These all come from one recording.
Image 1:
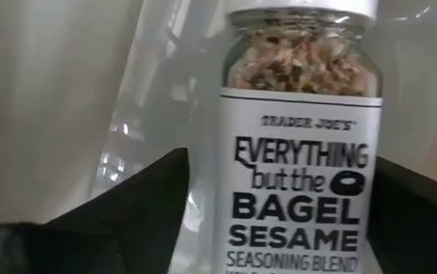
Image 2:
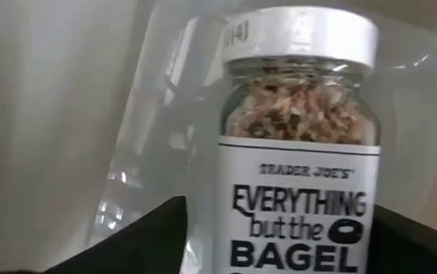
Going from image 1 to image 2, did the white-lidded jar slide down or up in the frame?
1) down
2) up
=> 1
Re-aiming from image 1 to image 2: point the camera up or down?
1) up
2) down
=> 1
